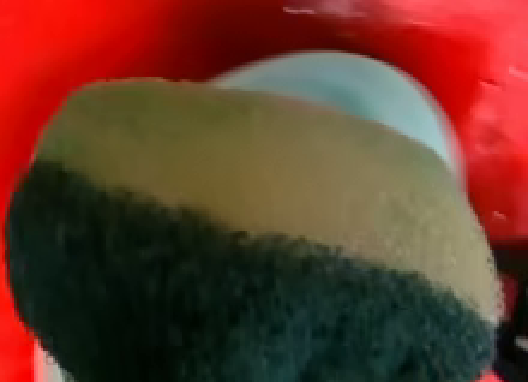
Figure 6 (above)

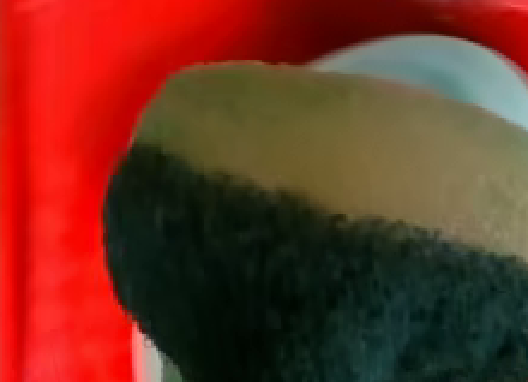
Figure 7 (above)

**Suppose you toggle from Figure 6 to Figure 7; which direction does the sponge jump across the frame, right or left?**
Right.

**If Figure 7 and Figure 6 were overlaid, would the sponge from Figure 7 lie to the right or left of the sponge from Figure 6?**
Right.

